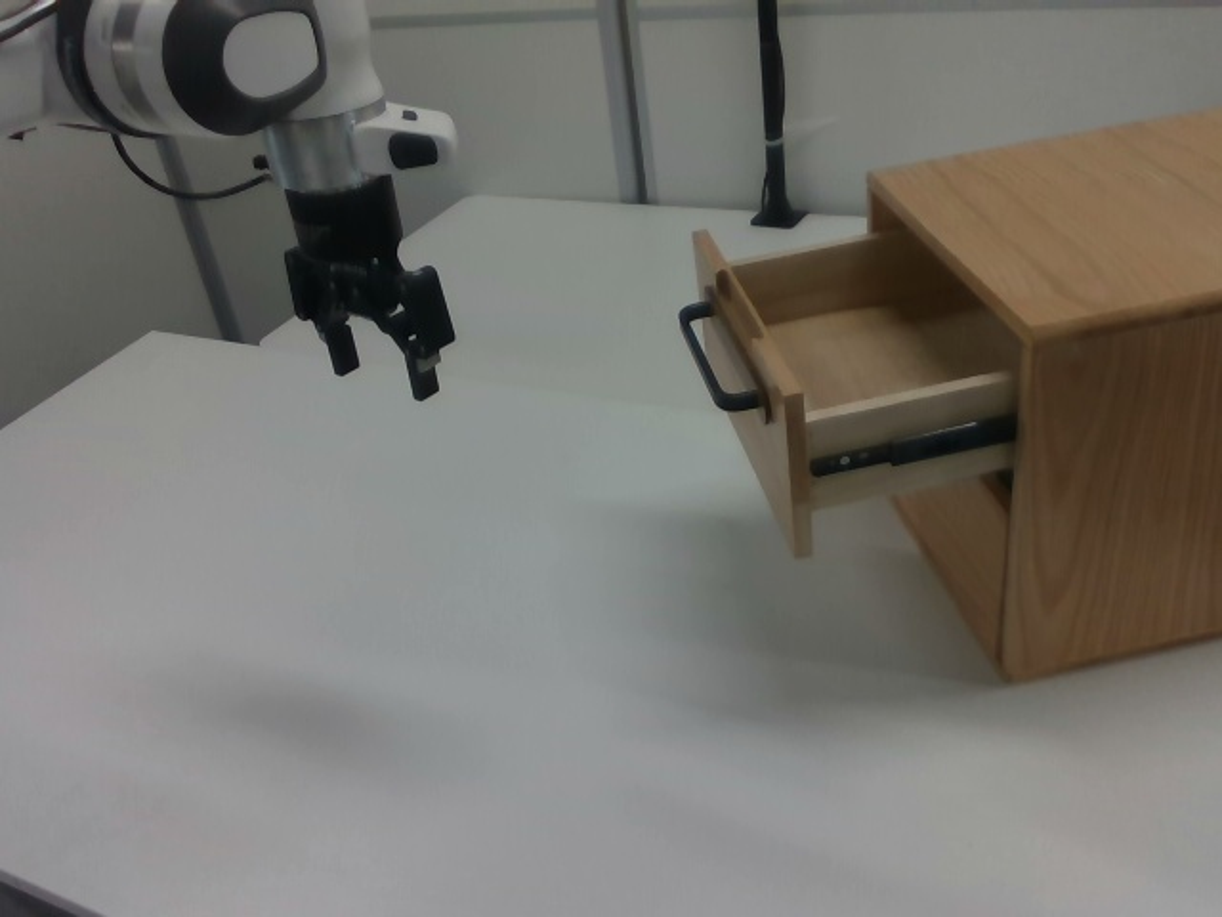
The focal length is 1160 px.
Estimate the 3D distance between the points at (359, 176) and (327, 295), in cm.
11.6
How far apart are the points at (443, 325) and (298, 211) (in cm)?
12.8
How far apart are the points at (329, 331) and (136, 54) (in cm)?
28.2
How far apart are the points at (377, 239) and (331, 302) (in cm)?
7.9
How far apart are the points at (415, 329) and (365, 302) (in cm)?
4.5
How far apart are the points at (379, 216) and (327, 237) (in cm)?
3.9
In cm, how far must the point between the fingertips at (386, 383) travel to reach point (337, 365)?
4.6
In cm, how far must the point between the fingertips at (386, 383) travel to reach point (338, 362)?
4.6
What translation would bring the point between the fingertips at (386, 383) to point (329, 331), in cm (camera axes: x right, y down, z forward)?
-4.6, -4.1, 0.2
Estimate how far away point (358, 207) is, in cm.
80.4
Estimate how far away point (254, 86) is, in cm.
68.7
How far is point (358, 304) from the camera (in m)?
0.851
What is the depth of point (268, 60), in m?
0.690
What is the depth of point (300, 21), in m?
0.704
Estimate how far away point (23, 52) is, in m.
0.694
